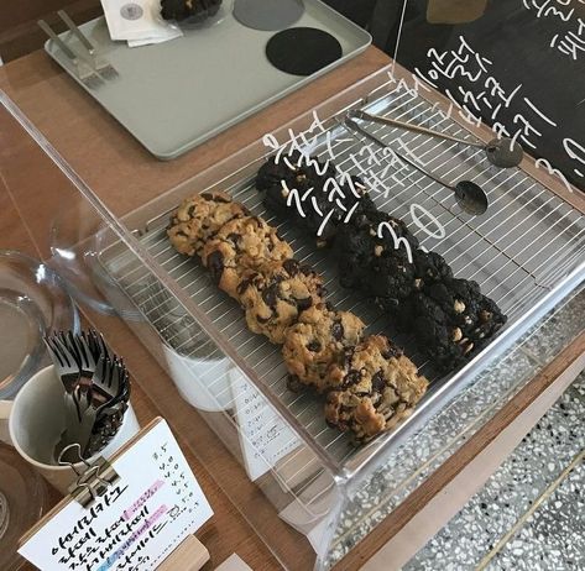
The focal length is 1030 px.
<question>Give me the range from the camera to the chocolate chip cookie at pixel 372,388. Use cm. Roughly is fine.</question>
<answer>It's about 92 centimeters away.</answer>
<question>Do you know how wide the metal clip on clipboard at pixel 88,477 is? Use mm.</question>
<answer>Probably around 35 millimeters.</answer>
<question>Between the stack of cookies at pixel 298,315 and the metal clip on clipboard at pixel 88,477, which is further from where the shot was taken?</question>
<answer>Looks like the stack of cookies.</answer>
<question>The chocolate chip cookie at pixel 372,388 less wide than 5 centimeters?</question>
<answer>nope</answer>
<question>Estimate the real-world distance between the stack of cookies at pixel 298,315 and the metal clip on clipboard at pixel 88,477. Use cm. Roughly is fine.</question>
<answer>roughly 30 centimeters</answer>
